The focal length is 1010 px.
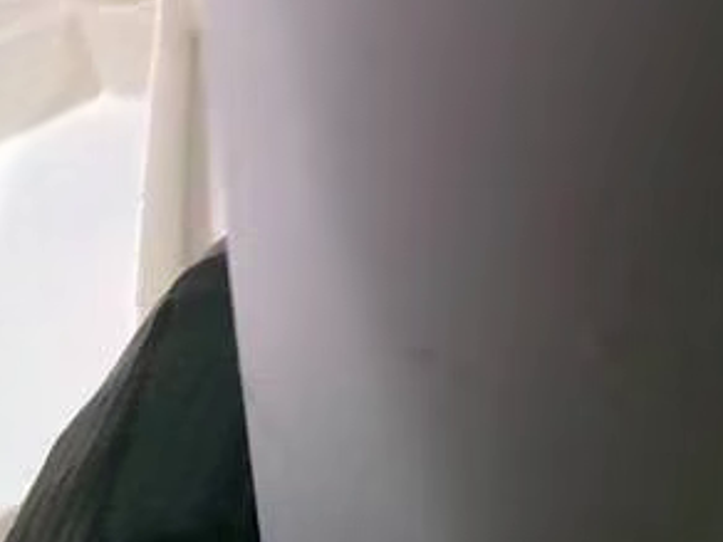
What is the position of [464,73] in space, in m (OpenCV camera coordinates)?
(0.005, -0.010, 0.048)

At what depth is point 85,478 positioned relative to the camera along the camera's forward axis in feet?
0.21

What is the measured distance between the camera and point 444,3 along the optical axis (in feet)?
0.15

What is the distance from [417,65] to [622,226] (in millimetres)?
13

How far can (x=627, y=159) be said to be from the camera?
1.84 inches

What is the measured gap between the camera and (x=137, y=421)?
6.6 centimetres

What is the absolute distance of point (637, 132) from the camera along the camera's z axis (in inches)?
1.80

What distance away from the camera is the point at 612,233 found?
49 millimetres

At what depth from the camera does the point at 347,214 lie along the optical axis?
0.06 metres

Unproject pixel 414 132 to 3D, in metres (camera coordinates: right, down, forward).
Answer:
(0.003, -0.007, 0.050)

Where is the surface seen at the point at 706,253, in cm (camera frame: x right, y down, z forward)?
(1.7, -0.1, 4.9)

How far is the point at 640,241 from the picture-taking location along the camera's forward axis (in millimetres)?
49

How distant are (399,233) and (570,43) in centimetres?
1.4

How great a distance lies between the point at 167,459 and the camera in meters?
0.06
